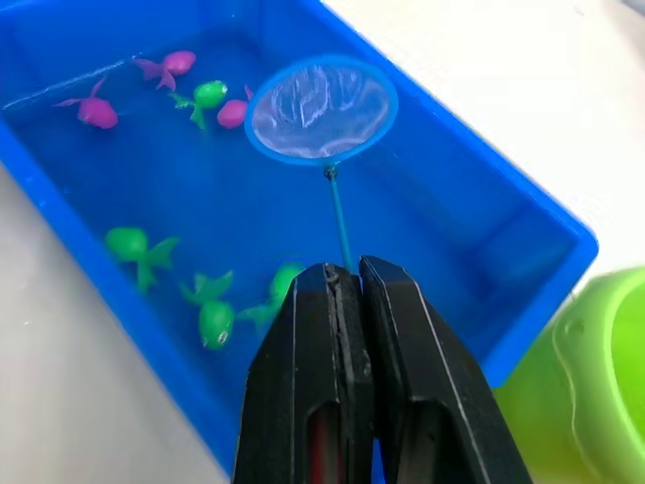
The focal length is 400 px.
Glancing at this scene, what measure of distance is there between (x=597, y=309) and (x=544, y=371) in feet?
0.116

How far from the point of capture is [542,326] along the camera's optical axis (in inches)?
7.10

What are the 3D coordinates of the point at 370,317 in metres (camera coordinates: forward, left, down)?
(0.073, -0.009, 0.014)

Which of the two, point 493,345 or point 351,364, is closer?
point 351,364

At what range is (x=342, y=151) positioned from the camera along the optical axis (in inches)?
7.30

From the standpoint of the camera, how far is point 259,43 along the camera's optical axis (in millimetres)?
308

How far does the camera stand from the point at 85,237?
0.533 ft

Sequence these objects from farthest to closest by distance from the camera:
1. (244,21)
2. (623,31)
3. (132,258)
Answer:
(623,31) > (244,21) > (132,258)

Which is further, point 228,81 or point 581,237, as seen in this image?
point 228,81

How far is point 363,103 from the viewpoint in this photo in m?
0.194

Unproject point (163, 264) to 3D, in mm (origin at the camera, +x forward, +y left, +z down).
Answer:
(216, 85, 14)

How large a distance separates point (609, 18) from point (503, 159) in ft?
1.290

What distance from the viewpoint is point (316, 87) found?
0.651 feet

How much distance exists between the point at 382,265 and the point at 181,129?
222 millimetres

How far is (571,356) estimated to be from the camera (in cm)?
16.3

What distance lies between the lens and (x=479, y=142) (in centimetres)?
22.3

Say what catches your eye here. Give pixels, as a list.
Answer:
- pink fish (234, 114)

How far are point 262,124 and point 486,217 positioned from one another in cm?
13.9
